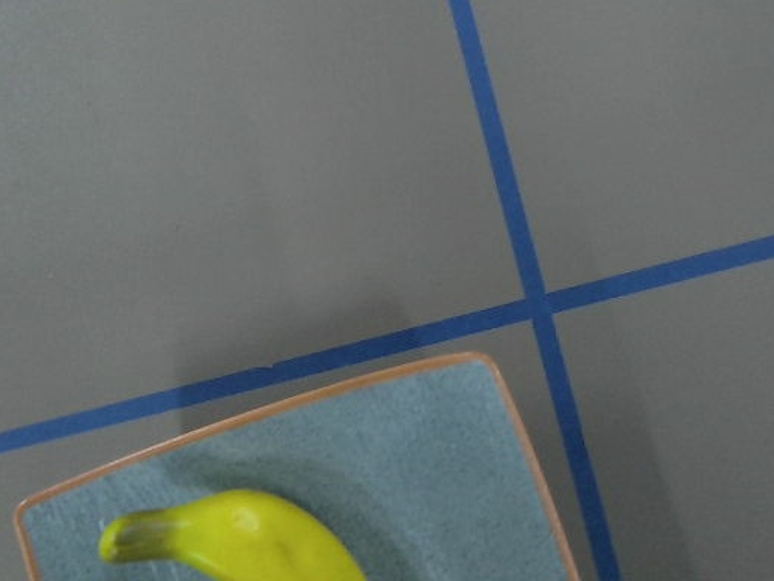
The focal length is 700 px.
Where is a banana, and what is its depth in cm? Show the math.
Location: (234, 535)
Edges: (103, 535), (333, 535)
Apparent size = 333 - 103 = 230 px
Real size: about 8.7 cm
Depth = focal length * real size / apparent size = 700 * 8.7 / 230 = 26.5 cm
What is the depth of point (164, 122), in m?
0.363
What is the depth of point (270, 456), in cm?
29.1
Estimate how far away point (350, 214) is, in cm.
35.0
